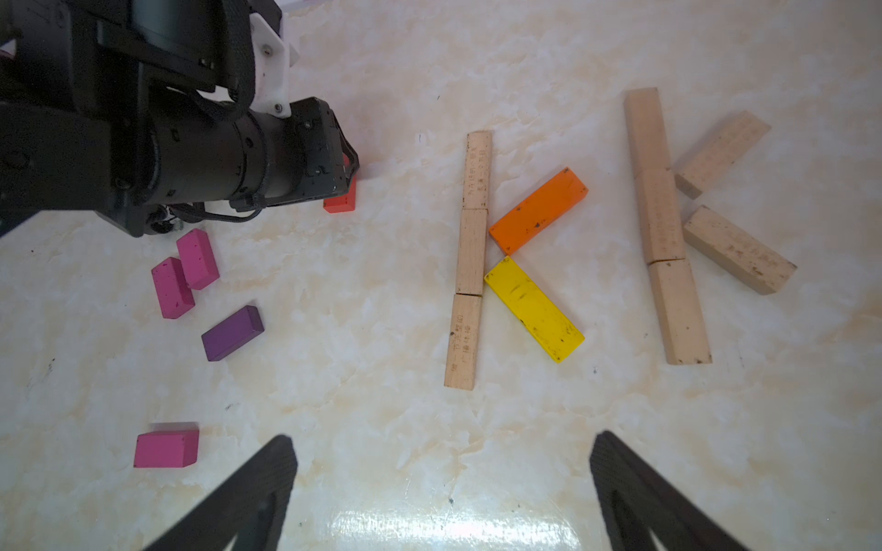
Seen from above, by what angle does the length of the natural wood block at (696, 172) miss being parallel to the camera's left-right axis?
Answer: 40°
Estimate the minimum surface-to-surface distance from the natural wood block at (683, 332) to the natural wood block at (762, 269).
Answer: 1.3 centimetres
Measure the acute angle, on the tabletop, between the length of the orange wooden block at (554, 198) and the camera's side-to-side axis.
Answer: 34°
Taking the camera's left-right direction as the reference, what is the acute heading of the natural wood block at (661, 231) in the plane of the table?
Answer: 90°
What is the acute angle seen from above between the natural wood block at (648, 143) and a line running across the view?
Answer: 89°
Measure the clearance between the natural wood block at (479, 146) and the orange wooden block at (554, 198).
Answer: 1.8 centimetres
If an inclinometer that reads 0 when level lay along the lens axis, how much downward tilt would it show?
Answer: 73°
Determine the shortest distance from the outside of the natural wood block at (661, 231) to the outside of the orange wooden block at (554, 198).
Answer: 3.9 centimetres
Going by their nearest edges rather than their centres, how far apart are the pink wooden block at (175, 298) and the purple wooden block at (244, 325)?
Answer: 4.5 centimetres
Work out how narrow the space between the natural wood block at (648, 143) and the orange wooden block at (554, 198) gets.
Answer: 4.4 centimetres
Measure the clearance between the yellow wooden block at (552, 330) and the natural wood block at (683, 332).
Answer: 5.8 centimetres
